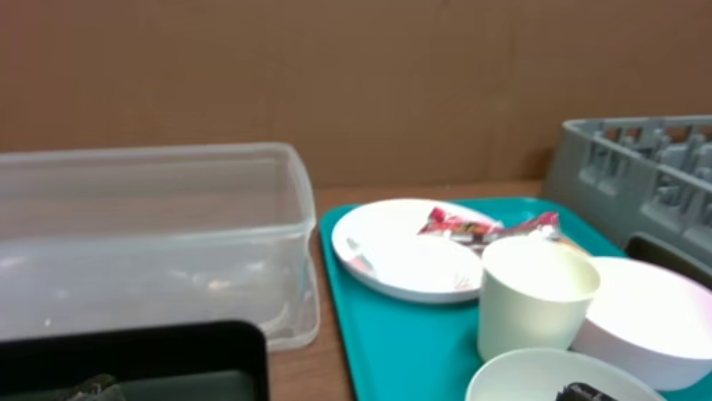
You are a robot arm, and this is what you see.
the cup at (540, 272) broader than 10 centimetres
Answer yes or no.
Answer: No
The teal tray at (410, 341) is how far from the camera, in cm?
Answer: Looks like 35.9 centimetres.
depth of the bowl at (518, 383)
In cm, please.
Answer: Its depth is about 28.9 centimetres.
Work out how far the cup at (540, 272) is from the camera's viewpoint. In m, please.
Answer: I'd estimate 0.330 metres.
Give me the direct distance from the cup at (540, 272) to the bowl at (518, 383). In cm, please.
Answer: That's roughly 8.6 centimetres.
